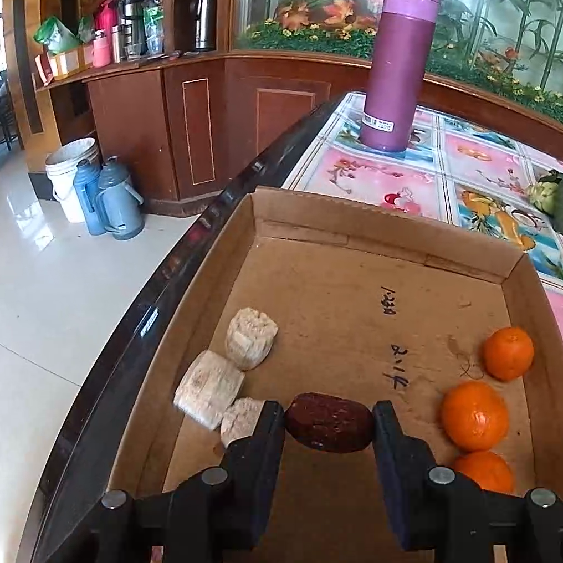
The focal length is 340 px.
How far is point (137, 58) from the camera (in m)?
0.92
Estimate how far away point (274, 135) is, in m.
1.21
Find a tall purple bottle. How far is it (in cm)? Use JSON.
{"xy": [386, 114], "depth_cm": 33.9}
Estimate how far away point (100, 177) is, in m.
1.08
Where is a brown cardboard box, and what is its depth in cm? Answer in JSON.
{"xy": [316, 261], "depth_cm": 22.8}
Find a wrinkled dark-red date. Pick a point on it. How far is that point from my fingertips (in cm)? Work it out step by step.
Where the fingertips would meet: pixel (327, 409), depth ~ 13.1 cm
Wrinkled dark-red date: pixel (331, 424), depth ~ 11.1 cm
Forward = object depth - fingertip depth = 11.1 - 13.1 = -2.0 cm
Right of the fingertips ~ 0.1 cm
Down from the fingertips ~ 0.0 cm
Distance = sqrt(forward**2 + right**2 + down**2) = sqrt((-2.0)**2 + 0.1**2 + 0.0**2) = 2.0 cm
